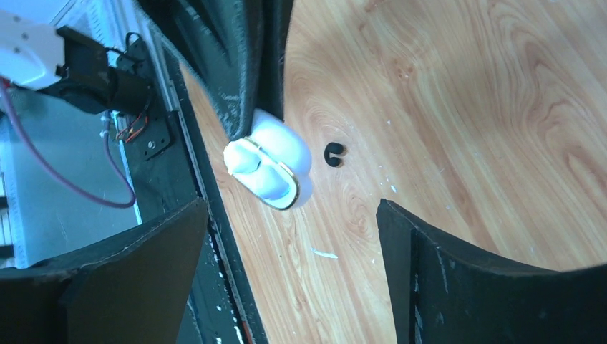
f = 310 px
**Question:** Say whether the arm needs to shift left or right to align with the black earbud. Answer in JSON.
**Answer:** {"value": "right"}

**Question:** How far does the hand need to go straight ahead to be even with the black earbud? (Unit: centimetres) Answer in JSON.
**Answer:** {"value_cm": 15.4}

